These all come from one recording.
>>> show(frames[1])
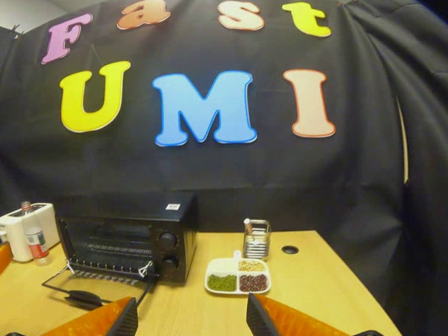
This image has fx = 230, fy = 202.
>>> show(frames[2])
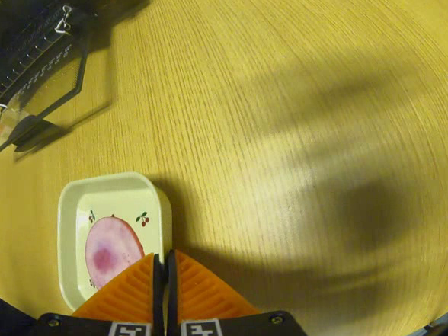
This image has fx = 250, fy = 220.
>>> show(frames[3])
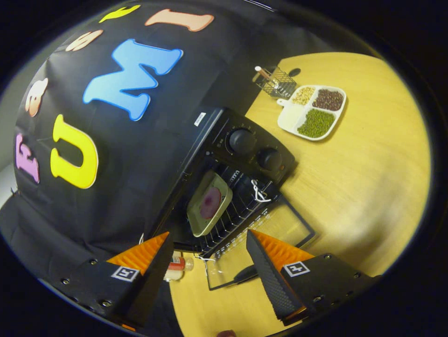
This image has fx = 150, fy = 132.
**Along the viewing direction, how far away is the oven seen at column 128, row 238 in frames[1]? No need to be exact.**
22 inches or so.

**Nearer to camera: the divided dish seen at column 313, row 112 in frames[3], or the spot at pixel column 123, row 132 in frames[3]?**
I'd say the divided dish seen at column 313, row 112 in frames[3].

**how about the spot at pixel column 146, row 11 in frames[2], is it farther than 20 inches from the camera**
Nope

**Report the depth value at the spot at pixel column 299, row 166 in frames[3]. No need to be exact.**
That's 10 inches.

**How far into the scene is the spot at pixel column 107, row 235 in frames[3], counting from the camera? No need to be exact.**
Depth: 20 inches.

